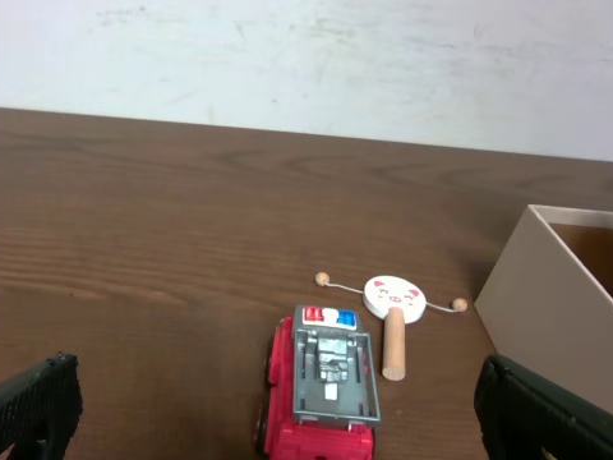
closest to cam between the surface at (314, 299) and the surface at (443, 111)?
surface at (314, 299)

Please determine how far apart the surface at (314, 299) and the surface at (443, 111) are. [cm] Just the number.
39.6

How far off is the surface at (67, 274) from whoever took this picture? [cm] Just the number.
32.2

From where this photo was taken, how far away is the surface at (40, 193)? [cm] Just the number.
40.4

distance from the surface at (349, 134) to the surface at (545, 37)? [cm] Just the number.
27.6

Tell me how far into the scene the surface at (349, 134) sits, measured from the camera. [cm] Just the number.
61.9

